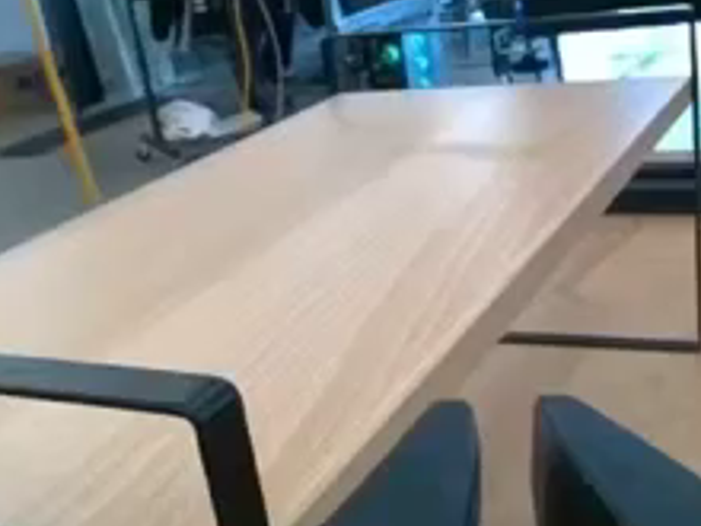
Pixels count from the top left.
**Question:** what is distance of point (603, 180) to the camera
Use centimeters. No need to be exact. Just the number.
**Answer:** 36

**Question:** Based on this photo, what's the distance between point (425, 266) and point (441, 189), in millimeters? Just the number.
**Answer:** 77

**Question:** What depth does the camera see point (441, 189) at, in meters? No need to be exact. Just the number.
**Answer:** 0.37

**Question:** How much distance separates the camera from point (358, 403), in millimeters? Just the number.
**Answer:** 224

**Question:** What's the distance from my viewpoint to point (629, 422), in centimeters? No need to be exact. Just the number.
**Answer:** 49

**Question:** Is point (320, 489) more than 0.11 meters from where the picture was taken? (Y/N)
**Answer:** Y

